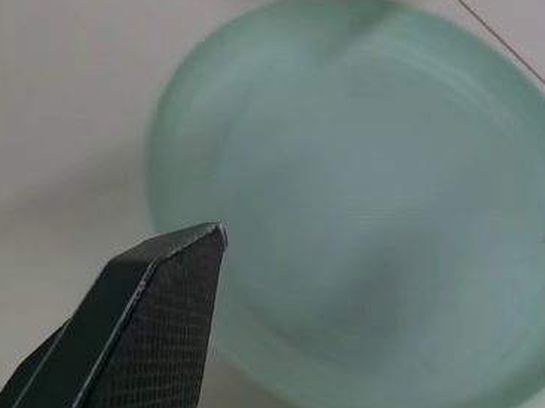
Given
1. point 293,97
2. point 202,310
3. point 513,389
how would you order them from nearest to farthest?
1. point 202,310
2. point 513,389
3. point 293,97

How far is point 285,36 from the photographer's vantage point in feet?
0.911

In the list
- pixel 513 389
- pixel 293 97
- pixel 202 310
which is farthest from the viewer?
pixel 293 97

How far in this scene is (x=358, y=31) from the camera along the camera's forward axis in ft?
0.957

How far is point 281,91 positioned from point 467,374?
0.473 feet

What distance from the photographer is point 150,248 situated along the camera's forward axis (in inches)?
3.42

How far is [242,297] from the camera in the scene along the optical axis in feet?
0.707

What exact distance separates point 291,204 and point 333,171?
0.087 feet

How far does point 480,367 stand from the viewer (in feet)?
0.716

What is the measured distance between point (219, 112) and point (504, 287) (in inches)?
5.61

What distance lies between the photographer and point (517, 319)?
23.3 cm

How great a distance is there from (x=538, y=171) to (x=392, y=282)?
10.5 cm

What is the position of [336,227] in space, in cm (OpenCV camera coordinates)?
(2.7, 1.0, 24.0)

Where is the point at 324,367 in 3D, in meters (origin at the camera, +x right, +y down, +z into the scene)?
(0.019, 0.058, 0.207)

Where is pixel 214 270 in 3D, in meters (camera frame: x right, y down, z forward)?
(-0.009, 0.011, 0.099)

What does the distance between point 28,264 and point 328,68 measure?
15.5 centimetres

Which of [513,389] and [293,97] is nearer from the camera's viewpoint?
[513,389]

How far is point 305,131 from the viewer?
0.259 metres

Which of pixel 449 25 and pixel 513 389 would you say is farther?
pixel 449 25

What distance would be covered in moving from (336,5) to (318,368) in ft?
0.583

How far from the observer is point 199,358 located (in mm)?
91

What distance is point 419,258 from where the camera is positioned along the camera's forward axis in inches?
9.50

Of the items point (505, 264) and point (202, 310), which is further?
point (505, 264)
